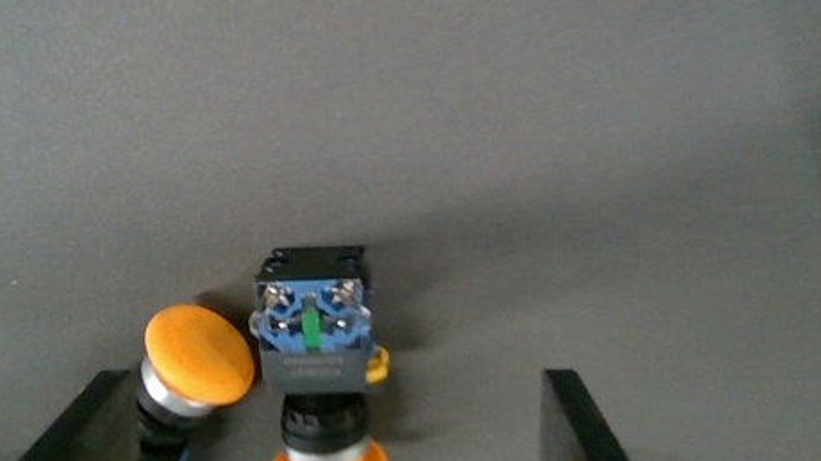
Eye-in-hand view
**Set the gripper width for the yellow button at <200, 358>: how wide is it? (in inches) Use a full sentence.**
The span of the yellow button at <200, 358> from edge to edge is 1.5 inches.

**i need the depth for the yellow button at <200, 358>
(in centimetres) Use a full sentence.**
The distance between the lens and the yellow button at <200, 358> is 22.1 centimetres.

